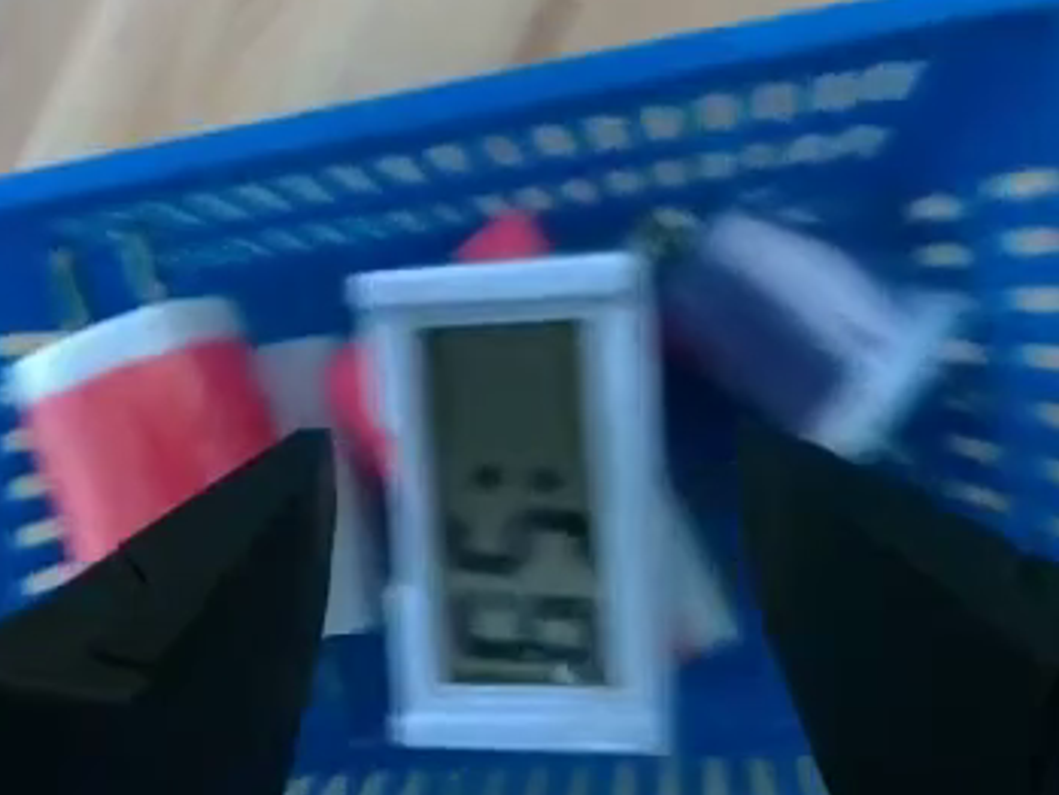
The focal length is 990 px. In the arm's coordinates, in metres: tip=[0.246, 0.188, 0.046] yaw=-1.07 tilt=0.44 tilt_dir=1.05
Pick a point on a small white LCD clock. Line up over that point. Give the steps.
Small white LCD clock: at (508, 493)
Spot straight below the gripper: (559, 450)
Error right in the picture ≈ -0.006 m
Error up in the picture ≈ -0.006 m
Picture right, in the arm's axes = (cos(yaw), sin(yaw)) = (cos(-1.07), sin(-1.07)) = (0.480, -0.877)
Picture up, in the arm's axes = (-sin(yaw), cos(yaw)) = (0.877, 0.480)
Move = error right × picture right + error up × picture up = -0.006 × (0.480, -0.877) + (-0.006) × (0.877, 0.480) = (-0.008, 0.002) m
Target = tip + move = (0.246, 0.188) + (-0.008, 0.002) = (0.238, 0.190) m
Length of the move = √((-0.008)² + 0.002²) = 0.008 m
Lined up before the move (within 0.02 m)? 0.008 < 0.02, so yes
